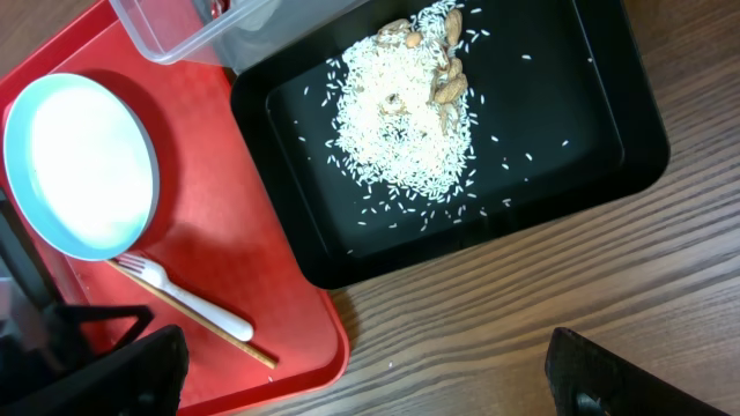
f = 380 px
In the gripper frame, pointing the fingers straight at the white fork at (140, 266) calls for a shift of 23.7 cm left and 14.6 cm down.
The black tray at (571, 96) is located 25.7 cm from the end effector's fingertips.
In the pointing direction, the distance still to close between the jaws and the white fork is 25.4 cm.
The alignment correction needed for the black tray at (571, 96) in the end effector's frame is 14.7 cm right and 3.2 cm up.
